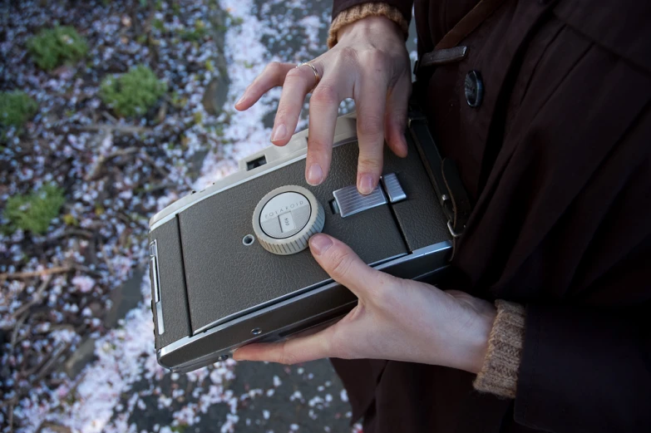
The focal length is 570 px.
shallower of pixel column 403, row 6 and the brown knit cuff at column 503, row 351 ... The brown knit cuff at column 503, row 351.
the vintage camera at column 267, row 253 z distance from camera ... 434 mm.
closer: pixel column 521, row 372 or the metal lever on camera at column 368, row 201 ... Pixel column 521, row 372.
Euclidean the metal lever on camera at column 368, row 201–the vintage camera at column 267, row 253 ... 88 mm.
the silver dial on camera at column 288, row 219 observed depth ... 428 mm.
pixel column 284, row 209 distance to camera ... 437 mm.
